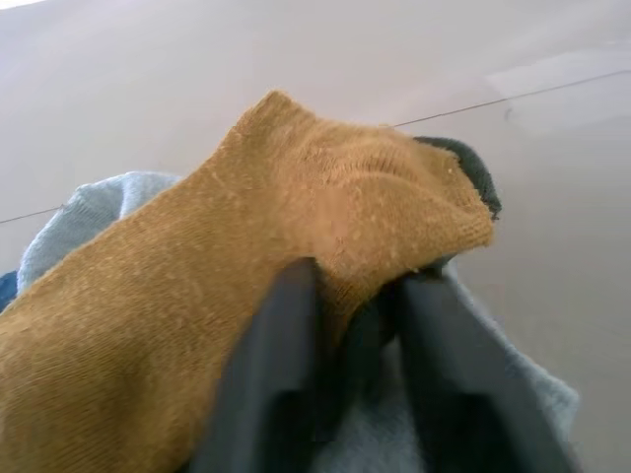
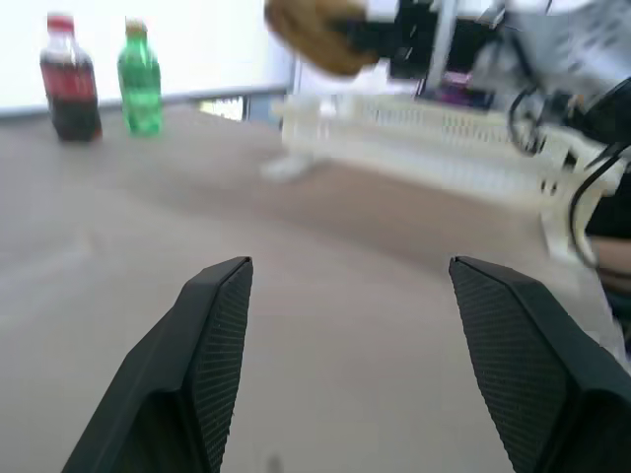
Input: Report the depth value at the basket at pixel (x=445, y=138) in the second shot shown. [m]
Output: 0.354 metres
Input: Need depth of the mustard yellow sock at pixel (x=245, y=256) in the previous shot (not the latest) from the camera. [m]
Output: 0.102 metres
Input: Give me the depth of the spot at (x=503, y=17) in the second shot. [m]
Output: 0.281 metres
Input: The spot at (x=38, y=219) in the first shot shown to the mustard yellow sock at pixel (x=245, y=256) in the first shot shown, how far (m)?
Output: 0.176 metres
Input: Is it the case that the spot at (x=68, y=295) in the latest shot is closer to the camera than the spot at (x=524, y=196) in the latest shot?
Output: yep
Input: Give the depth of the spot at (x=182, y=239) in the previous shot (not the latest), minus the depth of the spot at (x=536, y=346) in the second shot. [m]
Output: 0.037 metres
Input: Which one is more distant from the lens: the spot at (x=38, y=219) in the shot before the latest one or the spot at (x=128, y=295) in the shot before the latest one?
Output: the spot at (x=38, y=219) in the shot before the latest one
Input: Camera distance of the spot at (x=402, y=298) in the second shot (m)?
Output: 0.292 metres
